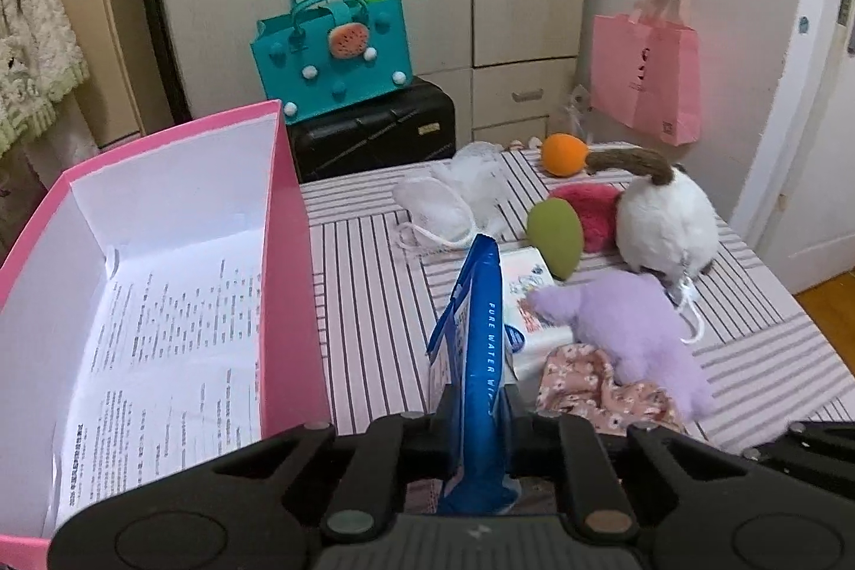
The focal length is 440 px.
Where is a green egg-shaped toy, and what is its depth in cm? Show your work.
Location: (552, 234)
Opposite edges: (535, 204), (578, 263)
Apparent size = √((578 − 535)² + (263 − 204)²) = 73 px
True size ≈ 5.1 cm
Depth = focal length × true size / apparent size = 440 × 5.1 / 73 = 30.7 cm
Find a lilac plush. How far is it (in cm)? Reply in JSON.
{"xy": [643, 329], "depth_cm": 22.5}
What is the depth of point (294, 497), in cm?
6.7
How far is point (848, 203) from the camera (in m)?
0.916
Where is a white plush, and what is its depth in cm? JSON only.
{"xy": [667, 221], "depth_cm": 26.0}
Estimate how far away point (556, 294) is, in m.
0.248
